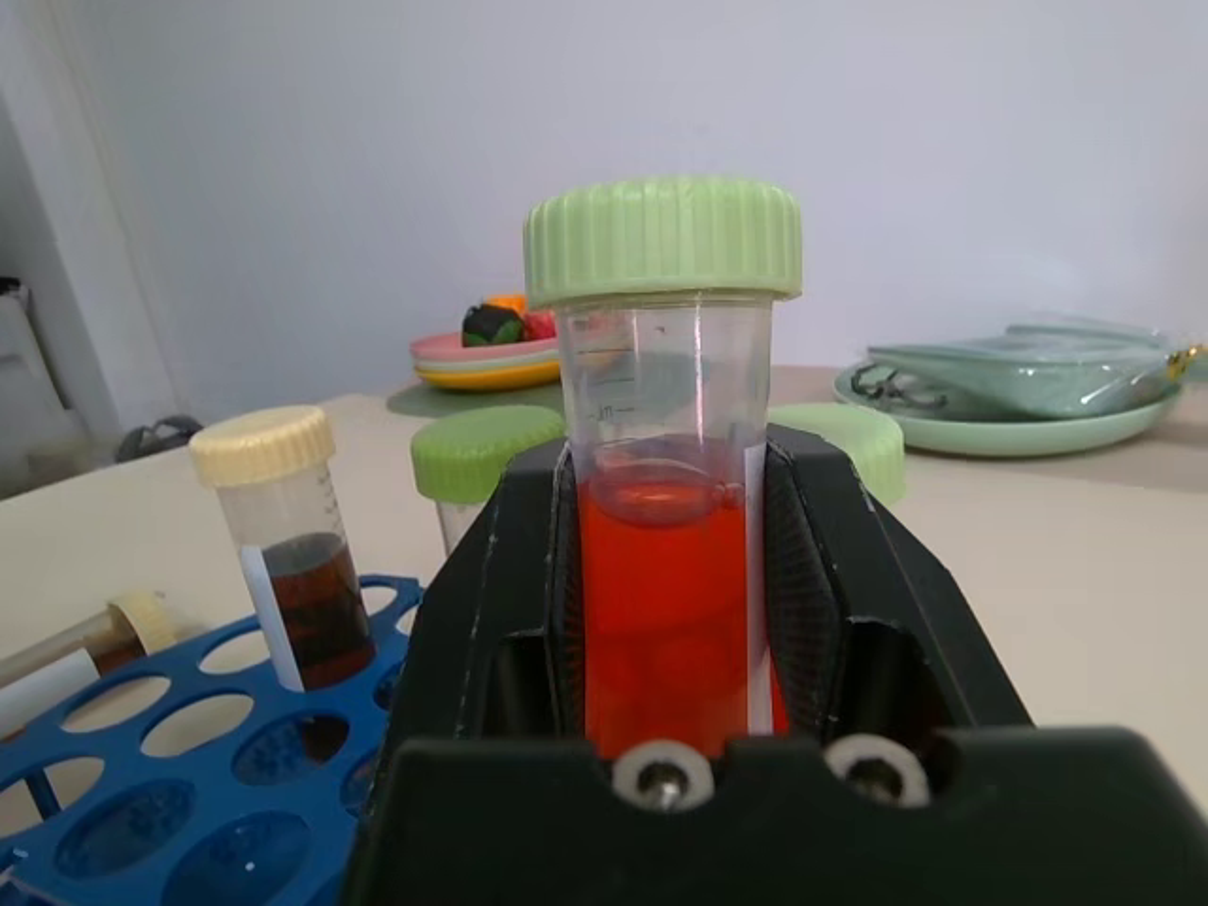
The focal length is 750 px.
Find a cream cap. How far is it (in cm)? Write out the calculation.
Position in the image: (267, 444)
Endpoints: (195, 465), (329, 427)
Span in the image = √((329 − 195)² + (465 − 427)²) = 139 px
Actual span ≈ 3.5 cm
Distance from the camera = focal length × actual span ÷ span in the image = 750 × 3.5 ÷ 139 = 18.9 cm
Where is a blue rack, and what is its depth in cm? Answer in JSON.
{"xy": [246, 820], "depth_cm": 16.5}
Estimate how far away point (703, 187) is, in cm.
7.6
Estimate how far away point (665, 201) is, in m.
0.08
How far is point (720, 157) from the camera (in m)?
0.68
